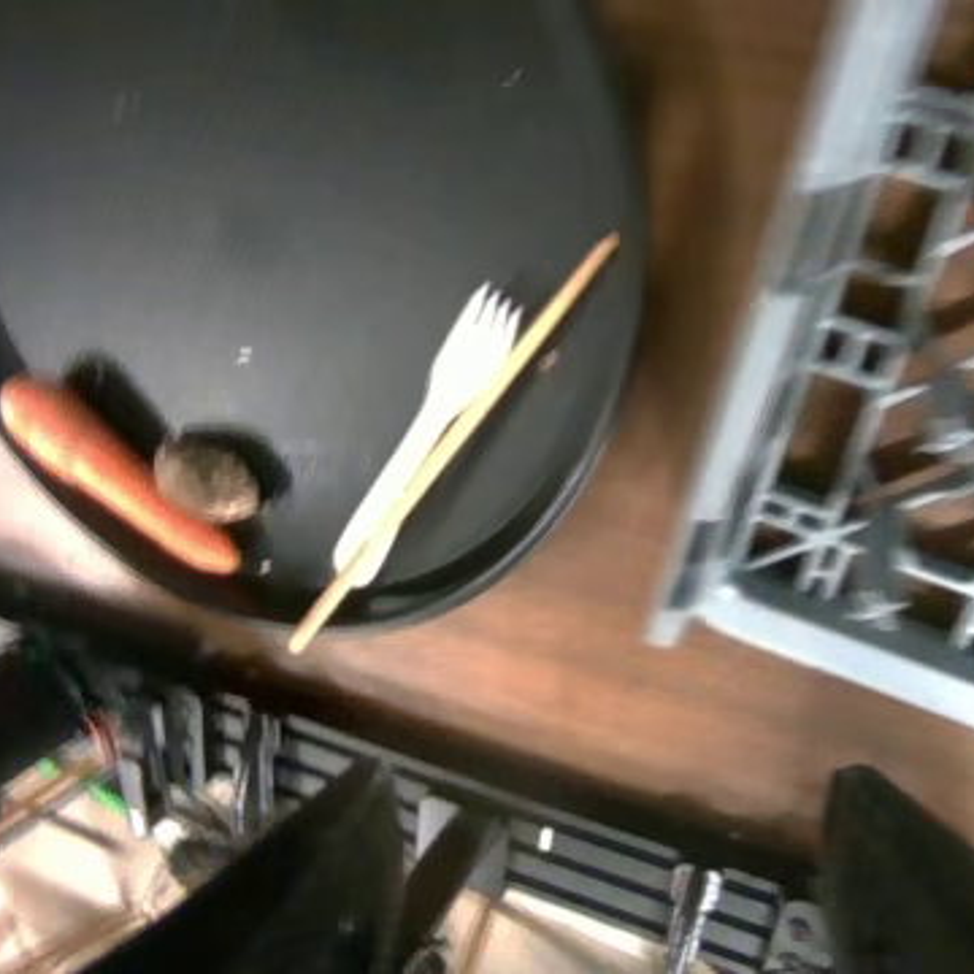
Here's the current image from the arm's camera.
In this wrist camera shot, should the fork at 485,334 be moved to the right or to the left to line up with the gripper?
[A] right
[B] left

[A]

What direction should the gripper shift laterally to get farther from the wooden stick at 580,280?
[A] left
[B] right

[B]

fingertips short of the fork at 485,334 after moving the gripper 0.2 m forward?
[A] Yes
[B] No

[A]

